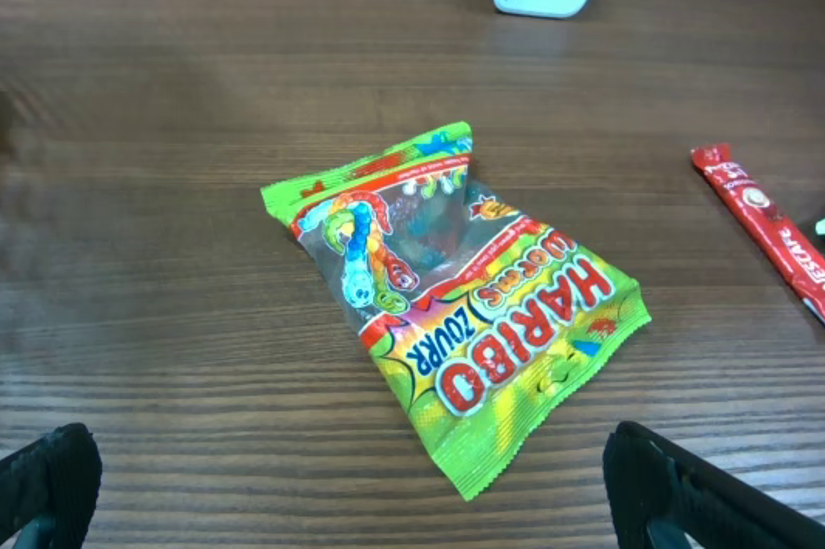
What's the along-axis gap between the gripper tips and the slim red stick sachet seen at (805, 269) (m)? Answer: I'd say 0.205 m.
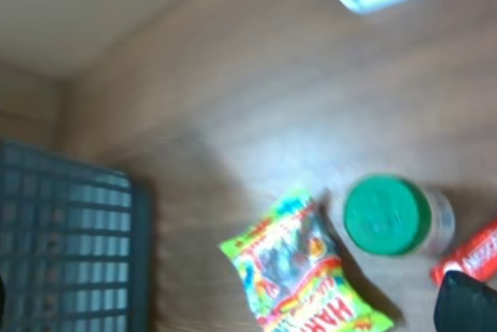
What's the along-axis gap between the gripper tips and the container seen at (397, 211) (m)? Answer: I'd say 0.221 m.
